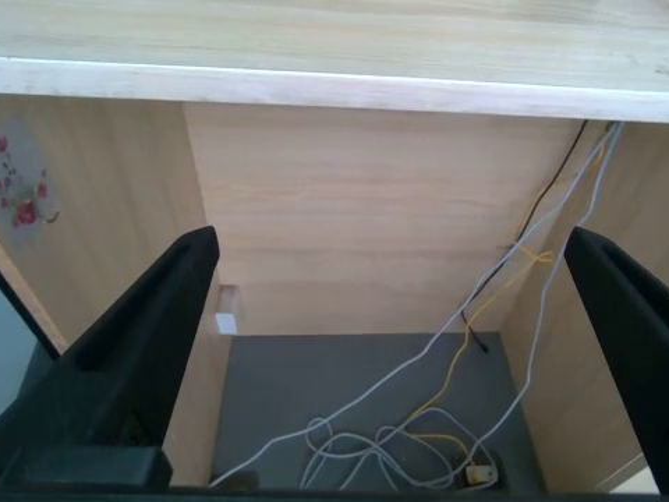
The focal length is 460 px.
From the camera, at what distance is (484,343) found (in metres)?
1.161

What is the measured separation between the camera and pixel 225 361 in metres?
1.080

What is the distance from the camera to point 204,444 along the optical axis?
0.919 meters

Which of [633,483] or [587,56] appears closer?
[587,56]

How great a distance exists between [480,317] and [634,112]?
0.936m

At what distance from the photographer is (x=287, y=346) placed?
1137 mm

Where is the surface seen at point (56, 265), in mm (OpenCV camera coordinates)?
(-272, 15, 465)

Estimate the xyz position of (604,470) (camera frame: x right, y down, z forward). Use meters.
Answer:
(0.484, 0.395, 0.788)

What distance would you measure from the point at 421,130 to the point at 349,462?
0.702 metres

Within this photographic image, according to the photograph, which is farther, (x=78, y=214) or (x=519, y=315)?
(x=519, y=315)

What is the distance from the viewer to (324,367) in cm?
110.7

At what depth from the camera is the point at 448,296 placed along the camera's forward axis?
1.092m

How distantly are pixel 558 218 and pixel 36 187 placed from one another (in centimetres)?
87.1

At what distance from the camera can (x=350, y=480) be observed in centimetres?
96.3

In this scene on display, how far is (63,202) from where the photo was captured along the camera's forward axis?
0.447 m

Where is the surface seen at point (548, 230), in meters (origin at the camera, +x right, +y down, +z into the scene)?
(0.448, -0.041, 0.941)

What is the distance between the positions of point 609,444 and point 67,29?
93.2 centimetres

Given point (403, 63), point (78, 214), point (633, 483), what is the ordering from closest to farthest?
point (403, 63) < point (78, 214) < point (633, 483)

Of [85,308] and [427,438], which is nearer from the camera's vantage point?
[85,308]

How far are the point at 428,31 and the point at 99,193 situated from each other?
14.33 inches

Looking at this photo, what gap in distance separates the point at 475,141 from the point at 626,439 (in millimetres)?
564

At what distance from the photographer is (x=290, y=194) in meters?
0.845

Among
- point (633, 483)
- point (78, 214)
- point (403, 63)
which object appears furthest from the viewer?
point (633, 483)
